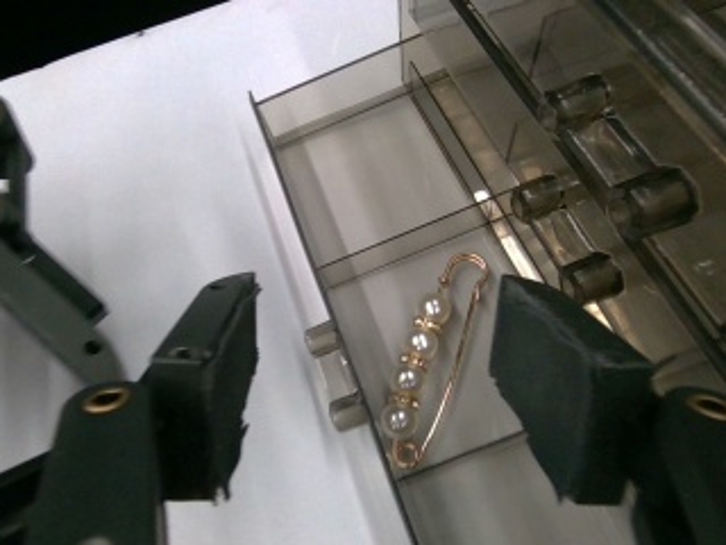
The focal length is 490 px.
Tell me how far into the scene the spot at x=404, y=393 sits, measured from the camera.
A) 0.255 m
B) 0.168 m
B)
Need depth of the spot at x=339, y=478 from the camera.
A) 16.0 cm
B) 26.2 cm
A)
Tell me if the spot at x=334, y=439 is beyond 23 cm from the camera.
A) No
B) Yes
A)
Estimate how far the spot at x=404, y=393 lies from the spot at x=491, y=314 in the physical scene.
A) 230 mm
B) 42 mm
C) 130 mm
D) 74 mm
B)
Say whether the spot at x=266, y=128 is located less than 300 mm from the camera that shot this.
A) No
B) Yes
B)
